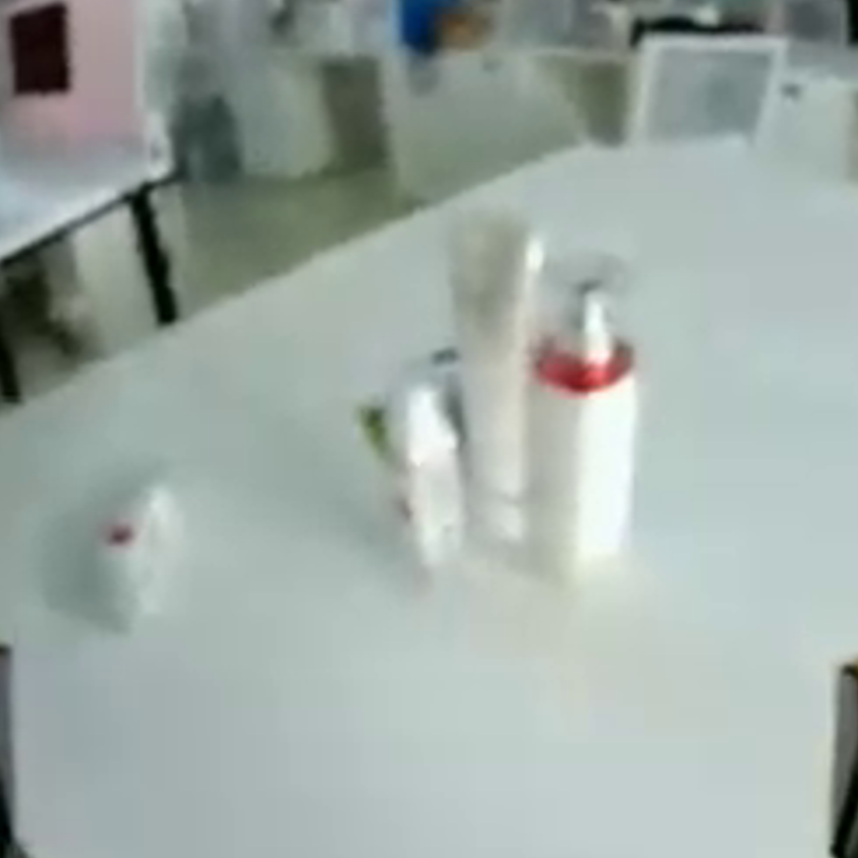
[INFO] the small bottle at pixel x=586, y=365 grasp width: 2.0 inches.
